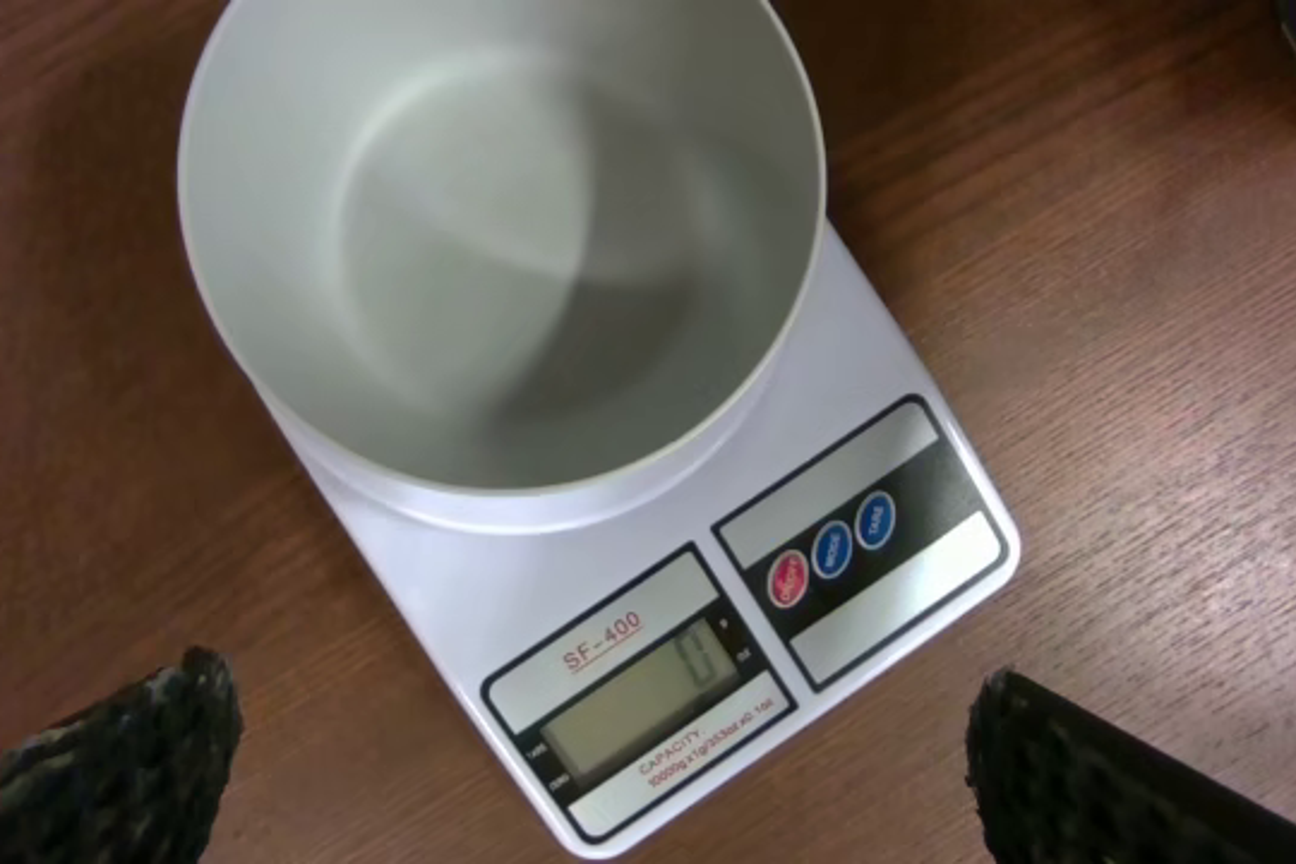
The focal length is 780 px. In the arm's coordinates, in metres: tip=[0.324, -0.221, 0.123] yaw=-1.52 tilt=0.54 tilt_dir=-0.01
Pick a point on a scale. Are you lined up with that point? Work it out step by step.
Scale: at (646, 639)
Going straight down, the gripper lands at: (600, 596)
Gap right in the image ≈ 0.012 m
Gap up in the image ≈ -0.012 m
Image right, in the arm's axes = (cos(yaw), sin(yaw)) = (cos(-1.52), sin(-1.52)) = (0.051, -0.999)
Image up, in the arm's axes = (-sin(yaw), cos(yaw)) = (0.999, 0.051)
Move = gap right · image right + gap up · image up = 0.012 · (0.051, -0.999) + (-0.012) · (0.999, 0.051) = (-0.011, -0.013) m
Goal = tip + move = (0.324, -0.221) + (-0.011, -0.013) = (0.313, -0.234) m
Length of the move = √((-0.011)² + (-0.013)²) = 0.017 m
Lined up (within 0.02 m)? 0.017 < 0.02, so yes
